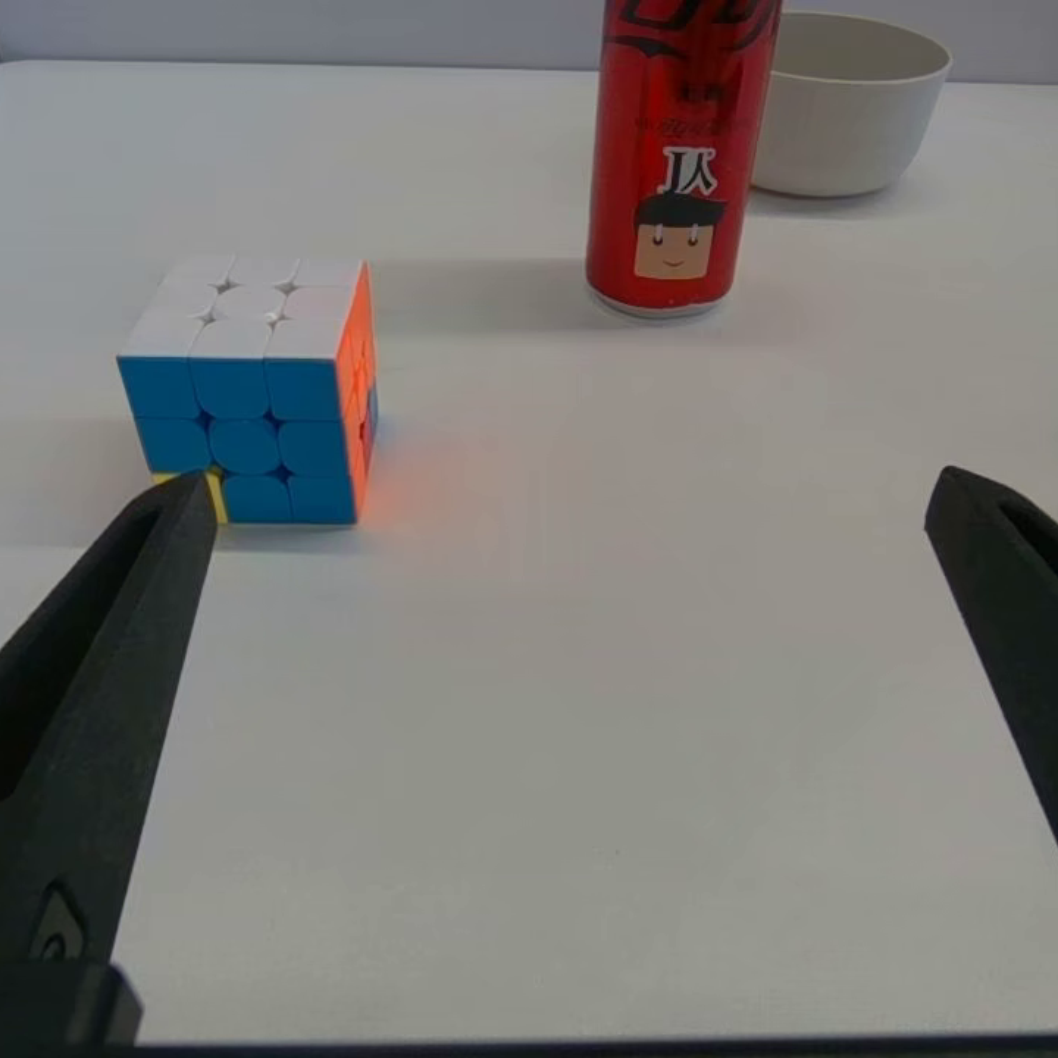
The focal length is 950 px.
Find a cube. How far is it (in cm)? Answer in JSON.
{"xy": [246, 362], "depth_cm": 23.5}
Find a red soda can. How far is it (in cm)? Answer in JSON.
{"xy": [684, 46], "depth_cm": 29.5}
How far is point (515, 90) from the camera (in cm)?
56.2
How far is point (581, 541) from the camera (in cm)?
26.7
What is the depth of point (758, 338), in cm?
35.1
